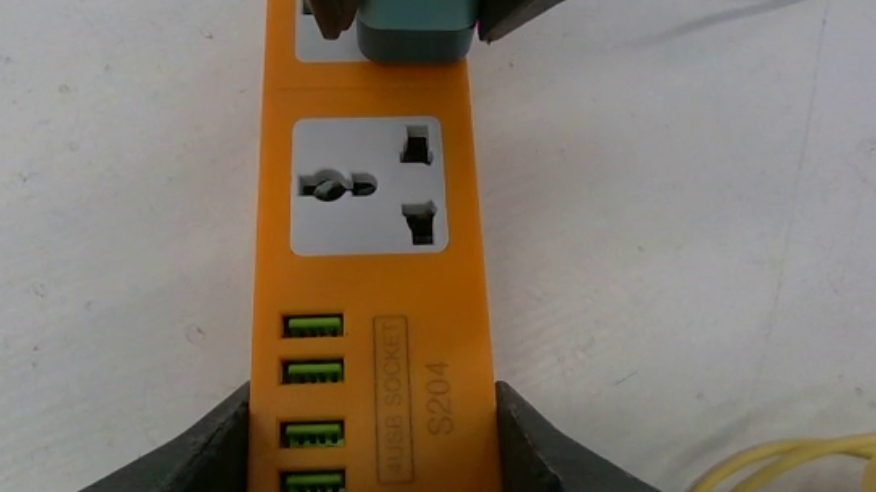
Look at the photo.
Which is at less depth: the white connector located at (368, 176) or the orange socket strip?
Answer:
The orange socket strip
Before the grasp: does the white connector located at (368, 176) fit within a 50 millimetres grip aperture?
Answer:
Yep
